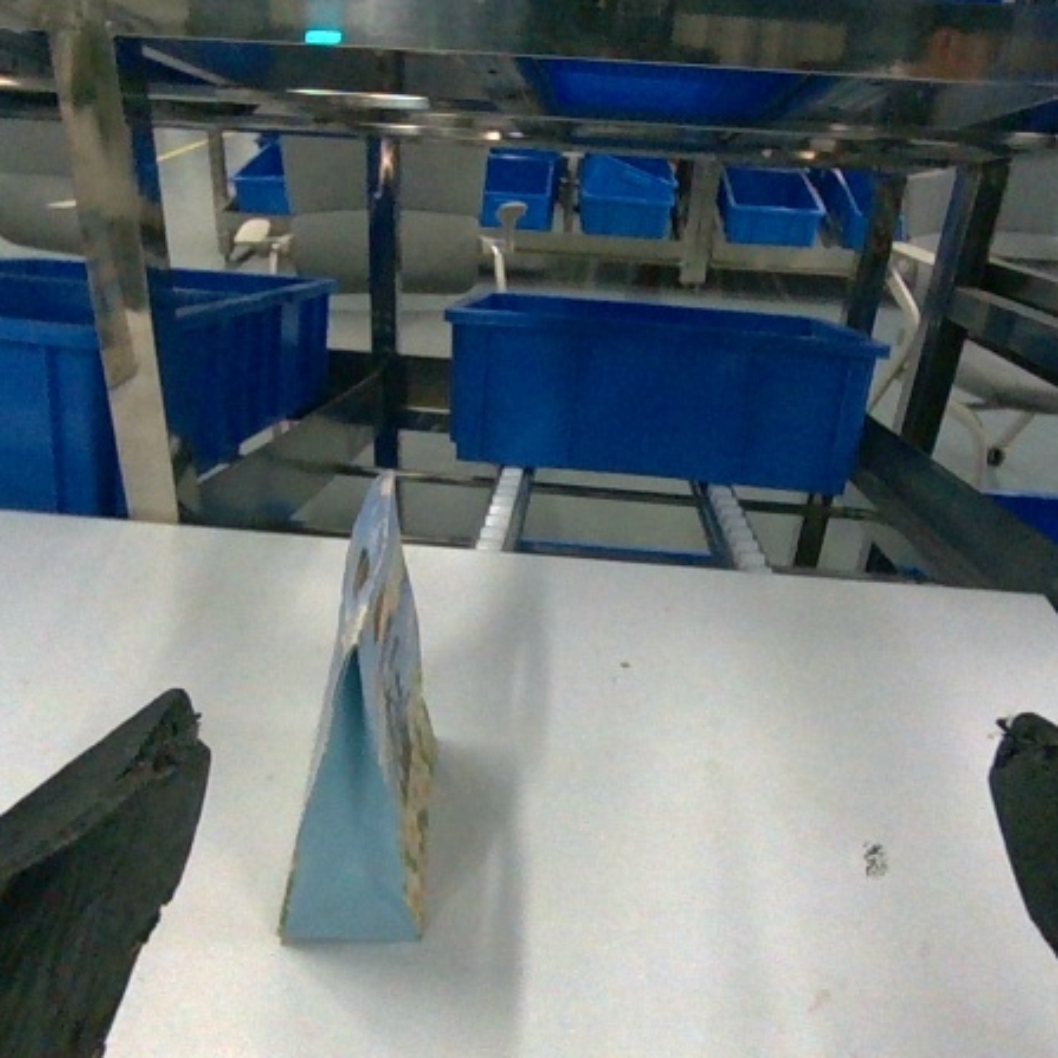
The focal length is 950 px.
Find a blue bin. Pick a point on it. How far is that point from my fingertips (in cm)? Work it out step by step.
Where the fingertips would meet: at (594, 725), depth ≈ 10.1 cm
Blue bin: at (566, 382), depth ≈ 101.0 cm
Forward = object depth - fingertip depth = 101.0 - 10.1 = 90.9 cm
Right of the fingertips ≈ 5.1 cm
Down from the fingertips ≈ -15.9 cm
Total distance = √(forward² + right² + down²) = √(90.9² + 5.1² + (-15.9)²) = 92.4 cm
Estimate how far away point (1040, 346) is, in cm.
91.8
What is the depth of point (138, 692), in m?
0.509
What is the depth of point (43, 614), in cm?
56.7
